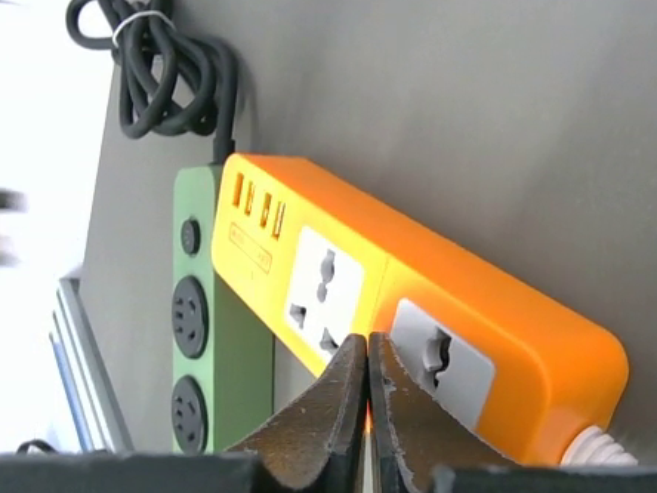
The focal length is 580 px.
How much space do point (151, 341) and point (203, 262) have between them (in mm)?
165

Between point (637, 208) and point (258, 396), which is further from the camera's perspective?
point (258, 396)

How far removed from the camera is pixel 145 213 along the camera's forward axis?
0.400 metres

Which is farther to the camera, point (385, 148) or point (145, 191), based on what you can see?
point (145, 191)

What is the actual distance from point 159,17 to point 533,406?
0.289 meters

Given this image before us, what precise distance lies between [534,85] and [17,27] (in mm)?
462

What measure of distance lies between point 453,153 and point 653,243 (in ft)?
0.217

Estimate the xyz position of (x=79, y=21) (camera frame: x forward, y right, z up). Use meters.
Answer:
(0.408, -0.166, 0.150)

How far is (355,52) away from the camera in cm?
21.1

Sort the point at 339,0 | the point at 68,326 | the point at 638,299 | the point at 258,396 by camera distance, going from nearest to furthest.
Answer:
the point at 638,299 → the point at 339,0 → the point at 258,396 → the point at 68,326

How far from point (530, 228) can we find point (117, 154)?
375mm

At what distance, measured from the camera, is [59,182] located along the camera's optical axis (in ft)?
1.859

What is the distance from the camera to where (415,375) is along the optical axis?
0.459ft

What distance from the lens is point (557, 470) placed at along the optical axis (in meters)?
0.032

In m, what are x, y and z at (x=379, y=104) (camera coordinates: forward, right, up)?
(0.199, 0.018, 0.049)

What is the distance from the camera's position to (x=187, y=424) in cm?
26.0

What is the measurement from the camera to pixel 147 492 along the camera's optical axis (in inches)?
1.31

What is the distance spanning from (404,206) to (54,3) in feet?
1.364

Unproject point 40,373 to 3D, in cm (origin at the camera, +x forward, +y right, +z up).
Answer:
(68.5, -32.7, -14.6)

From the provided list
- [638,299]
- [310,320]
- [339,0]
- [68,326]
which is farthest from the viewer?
[68,326]

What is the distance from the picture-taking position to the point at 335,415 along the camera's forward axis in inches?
3.57

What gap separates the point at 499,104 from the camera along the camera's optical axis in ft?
0.515

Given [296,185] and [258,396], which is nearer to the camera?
[296,185]
